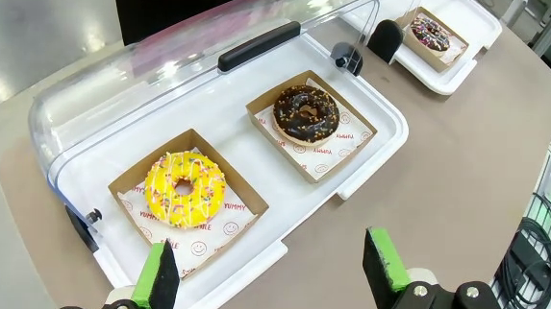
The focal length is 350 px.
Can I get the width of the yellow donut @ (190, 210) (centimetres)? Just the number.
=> 9
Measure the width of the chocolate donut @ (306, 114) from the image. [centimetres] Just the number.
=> 9
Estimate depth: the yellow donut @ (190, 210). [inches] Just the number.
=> 15
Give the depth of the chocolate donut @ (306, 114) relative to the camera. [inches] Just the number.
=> 19
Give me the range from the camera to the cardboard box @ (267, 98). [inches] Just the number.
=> 19
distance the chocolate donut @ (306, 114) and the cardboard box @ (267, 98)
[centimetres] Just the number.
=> 6
